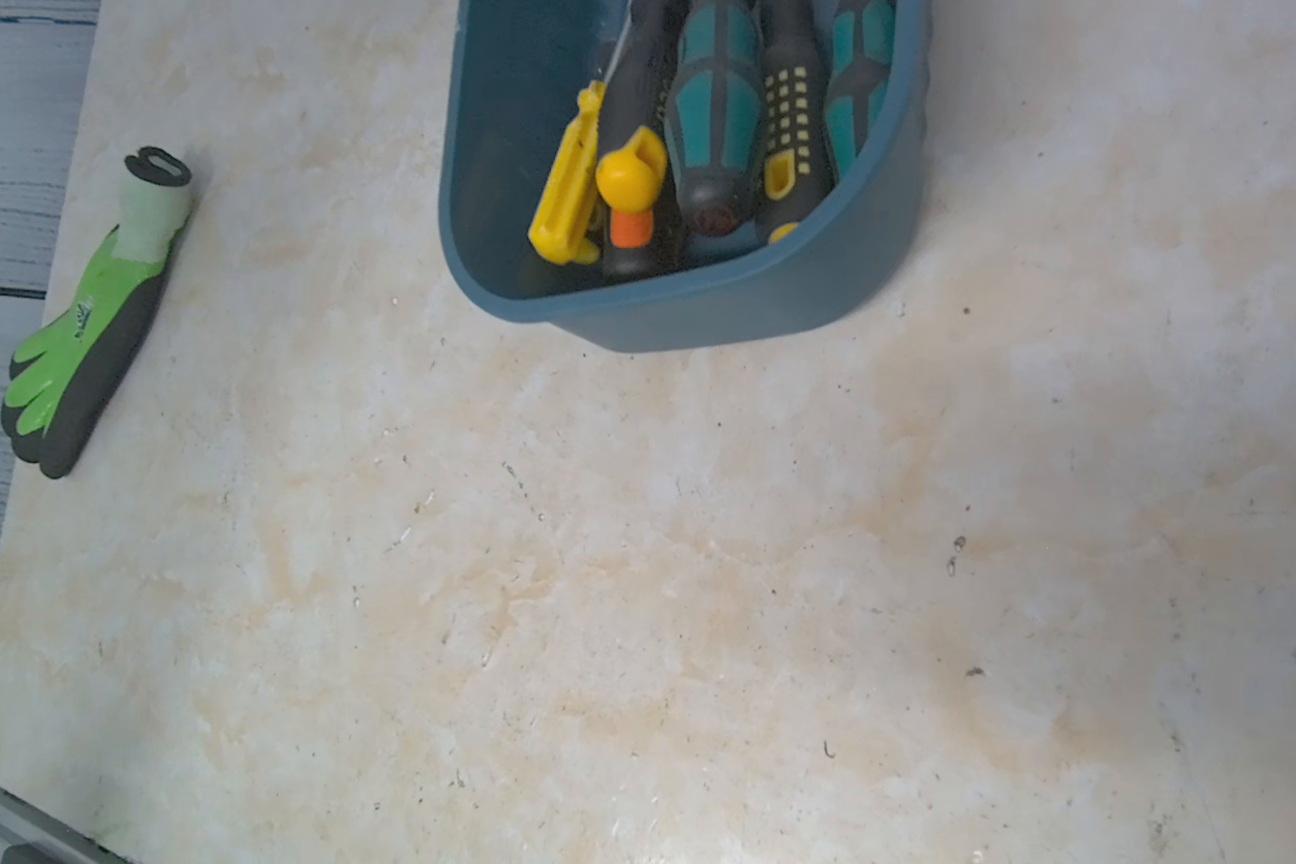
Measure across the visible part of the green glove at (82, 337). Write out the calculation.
Real size ~ 22.7 cm
Opposite edges: (17, 456), (181, 162)
Size in the image = sqrt((181 - 17)**2 + (456 - 162)**2) = 337 px
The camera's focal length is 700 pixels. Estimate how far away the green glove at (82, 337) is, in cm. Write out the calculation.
Distance = focal length * real size / size in the image = 700 * 22.7 / 337 = 47.2 cm
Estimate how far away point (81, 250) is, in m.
0.52
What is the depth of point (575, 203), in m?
0.24
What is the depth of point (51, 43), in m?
0.56
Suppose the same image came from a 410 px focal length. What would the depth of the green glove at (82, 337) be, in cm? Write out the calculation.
Distance = focal length * real size / size in the image = 410 * 22.7 / 337 = 27.6 cm
